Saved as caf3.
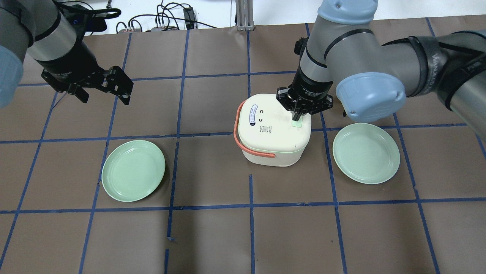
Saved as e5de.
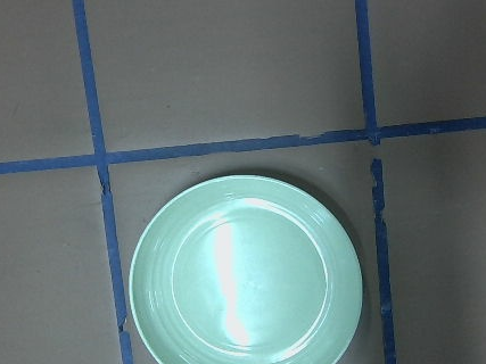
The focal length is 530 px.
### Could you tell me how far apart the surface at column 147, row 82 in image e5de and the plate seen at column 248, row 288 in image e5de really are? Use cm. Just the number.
20.5

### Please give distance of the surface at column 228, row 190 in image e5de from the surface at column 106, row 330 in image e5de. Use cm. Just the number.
17.8

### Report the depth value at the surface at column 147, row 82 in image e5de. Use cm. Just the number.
47.2

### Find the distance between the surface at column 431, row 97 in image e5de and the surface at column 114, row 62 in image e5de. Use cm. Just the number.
27.8

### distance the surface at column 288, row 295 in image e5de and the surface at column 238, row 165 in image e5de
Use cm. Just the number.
12.6

